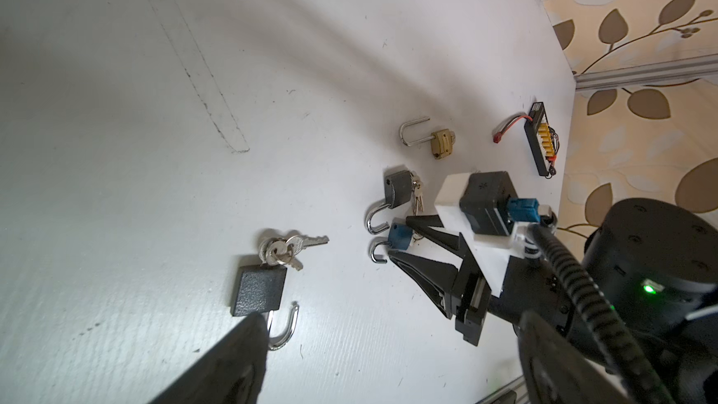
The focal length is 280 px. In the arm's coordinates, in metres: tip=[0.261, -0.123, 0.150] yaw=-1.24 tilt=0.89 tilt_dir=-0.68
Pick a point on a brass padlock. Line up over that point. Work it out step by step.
Brass padlock: pixel (443, 143)
Where the gripper would land: (244, 245)
Gap right in the picture ≈ 0.212 m
Gap up in the picture ≈ 0.073 m
Picture right, in the arm's axes = (cos(yaw), sin(yaw)) = (cos(-1.24), sin(-1.24)) = (0.325, -0.946)
Picture up, in the arm's axes = (-sin(yaw), cos(yaw)) = (0.946, 0.325)
Move = gap right · picture right + gap up · picture up = 0.212 · (0.325, -0.946) + 0.073 · (0.946, 0.325) = (0.138, -0.177) m
New position = tip + move = (0.261, -0.123) + (0.138, -0.177) = (0.399, -0.300) m
Length of the move = √(0.138² + (-0.177)²) = 0.224 m
Lined up to begin with (within 0.02 m)? 0.224 ≥ 0.02, so no
